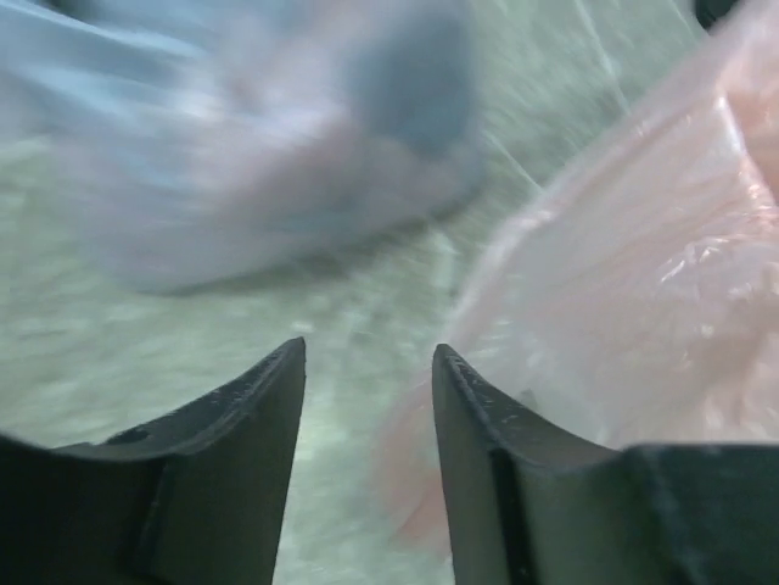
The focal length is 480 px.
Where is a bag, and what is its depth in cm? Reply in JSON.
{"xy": [236, 137], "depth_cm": 21.7}
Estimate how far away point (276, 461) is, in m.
0.113
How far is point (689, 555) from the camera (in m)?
0.030
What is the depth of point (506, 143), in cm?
47.4
